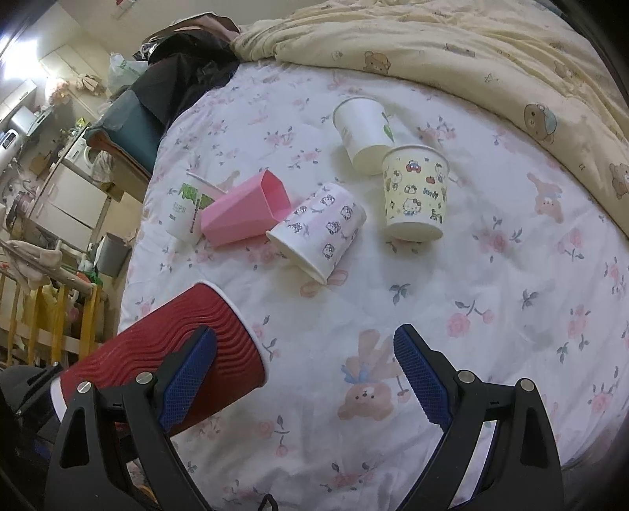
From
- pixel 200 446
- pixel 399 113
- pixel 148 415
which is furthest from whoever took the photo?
pixel 399 113

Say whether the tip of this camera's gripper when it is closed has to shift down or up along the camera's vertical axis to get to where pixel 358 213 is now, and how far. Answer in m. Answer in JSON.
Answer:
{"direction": "up", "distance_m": 0.078}

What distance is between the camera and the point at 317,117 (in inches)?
13.60

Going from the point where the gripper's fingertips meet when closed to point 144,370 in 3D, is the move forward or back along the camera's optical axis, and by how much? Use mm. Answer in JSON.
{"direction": "back", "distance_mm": 37}

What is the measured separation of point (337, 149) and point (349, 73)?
0.775ft

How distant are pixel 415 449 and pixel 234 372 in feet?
0.49

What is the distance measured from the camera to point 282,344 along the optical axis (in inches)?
8.63

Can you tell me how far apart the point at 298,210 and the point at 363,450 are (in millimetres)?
205

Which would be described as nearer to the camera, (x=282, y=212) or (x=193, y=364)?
(x=193, y=364)

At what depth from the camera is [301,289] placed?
23.6 cm

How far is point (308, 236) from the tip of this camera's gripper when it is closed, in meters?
0.08

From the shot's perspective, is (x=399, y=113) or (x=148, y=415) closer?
(x=148, y=415)

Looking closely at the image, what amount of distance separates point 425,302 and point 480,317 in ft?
0.17

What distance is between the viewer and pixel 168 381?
0.226ft

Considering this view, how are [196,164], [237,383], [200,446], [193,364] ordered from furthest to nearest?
[196,164] → [200,446] → [237,383] → [193,364]

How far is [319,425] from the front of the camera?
0.17 m

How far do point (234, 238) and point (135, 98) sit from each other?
1.865 feet

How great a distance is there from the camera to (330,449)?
0.15 metres

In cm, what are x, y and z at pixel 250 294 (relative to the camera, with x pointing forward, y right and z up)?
(25.5, -5.9, -3.5)

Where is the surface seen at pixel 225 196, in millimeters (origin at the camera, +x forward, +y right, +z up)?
(255, -89, 73)

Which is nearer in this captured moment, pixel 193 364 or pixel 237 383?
pixel 193 364

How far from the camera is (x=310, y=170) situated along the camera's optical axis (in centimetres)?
29.8

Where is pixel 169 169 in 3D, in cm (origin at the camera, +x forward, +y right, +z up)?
(42.6, -28.5, 19.5)

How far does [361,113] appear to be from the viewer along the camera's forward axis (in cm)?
23.1

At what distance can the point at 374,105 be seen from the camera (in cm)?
23.3

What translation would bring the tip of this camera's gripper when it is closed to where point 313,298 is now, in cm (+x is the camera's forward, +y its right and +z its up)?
(9.8, 0.7, 0.2)

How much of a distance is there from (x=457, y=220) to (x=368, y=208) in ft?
0.31
